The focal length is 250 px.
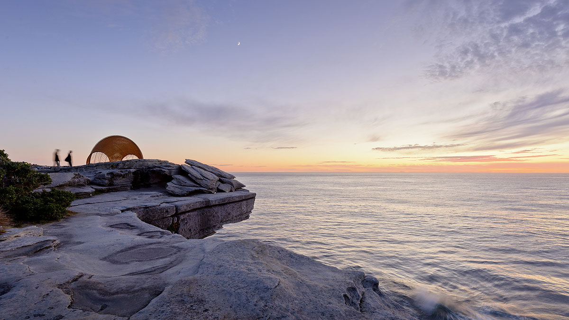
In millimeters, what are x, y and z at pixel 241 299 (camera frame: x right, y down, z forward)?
(-500, 1625, 2887)

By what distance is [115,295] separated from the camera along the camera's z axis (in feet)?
10.2

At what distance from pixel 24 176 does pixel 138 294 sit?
30.1 ft

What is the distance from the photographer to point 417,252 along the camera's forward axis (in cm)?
1214

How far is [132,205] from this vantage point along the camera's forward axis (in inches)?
404

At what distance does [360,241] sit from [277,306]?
1225 centimetres

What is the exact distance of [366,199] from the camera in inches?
1401

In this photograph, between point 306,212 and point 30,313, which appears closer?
point 30,313

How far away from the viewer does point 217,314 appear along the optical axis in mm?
2588

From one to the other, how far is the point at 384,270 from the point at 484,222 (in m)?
15.1

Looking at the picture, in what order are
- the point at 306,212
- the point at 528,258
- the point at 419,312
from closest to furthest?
the point at 419,312 < the point at 528,258 < the point at 306,212

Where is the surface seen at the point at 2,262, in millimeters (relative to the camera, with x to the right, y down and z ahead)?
(-4592, 1676, 4035)

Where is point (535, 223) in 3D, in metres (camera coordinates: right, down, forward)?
(19.02, 4.81, 18.77)

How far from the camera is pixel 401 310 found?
3943mm

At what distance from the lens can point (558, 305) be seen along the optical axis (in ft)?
24.3

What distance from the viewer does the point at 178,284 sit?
321cm

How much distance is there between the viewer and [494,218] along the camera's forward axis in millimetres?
20625

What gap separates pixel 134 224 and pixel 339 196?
34994 mm

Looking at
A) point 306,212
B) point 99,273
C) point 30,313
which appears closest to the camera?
point 30,313

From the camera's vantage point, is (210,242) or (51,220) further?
(51,220)

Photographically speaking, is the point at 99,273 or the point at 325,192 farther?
the point at 325,192

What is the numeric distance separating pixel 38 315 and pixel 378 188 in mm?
60688

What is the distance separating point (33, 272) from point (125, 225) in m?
3.97
